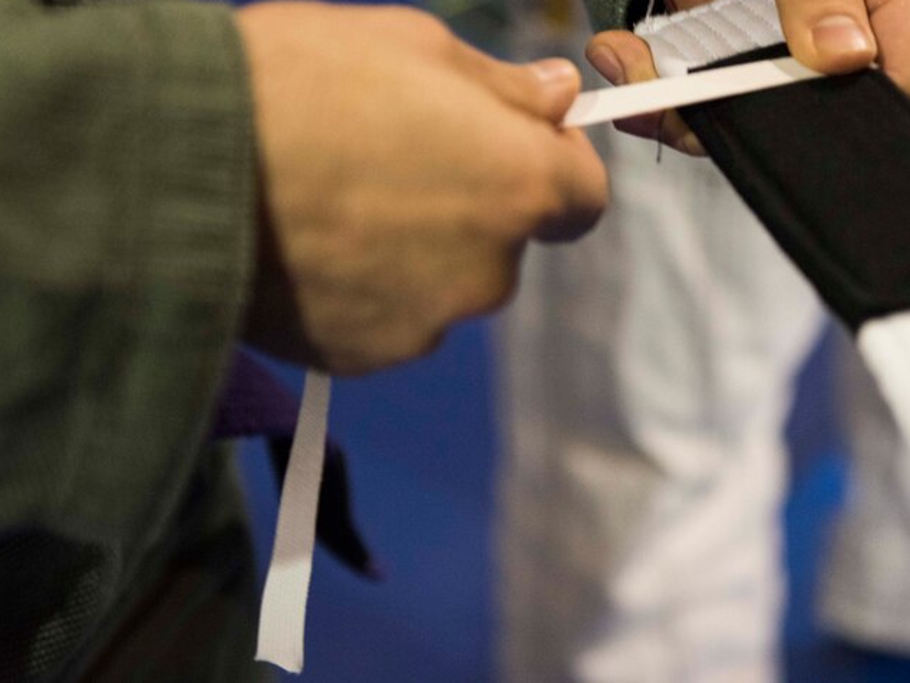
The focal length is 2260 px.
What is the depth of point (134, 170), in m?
0.405
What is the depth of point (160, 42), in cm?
41.1
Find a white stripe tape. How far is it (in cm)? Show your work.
Location: (296, 535)
Edge pixels: (277, 666), (317, 372)
Size in pixels = √((317 - 277)² + (666 - 372)²) = 297 px
Physical size ≈ 6.3 cm
Distance from the camera = focal length × physical size / size in pixels = 2260 × 6.3 / 297 = 47.9 cm
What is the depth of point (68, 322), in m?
0.403
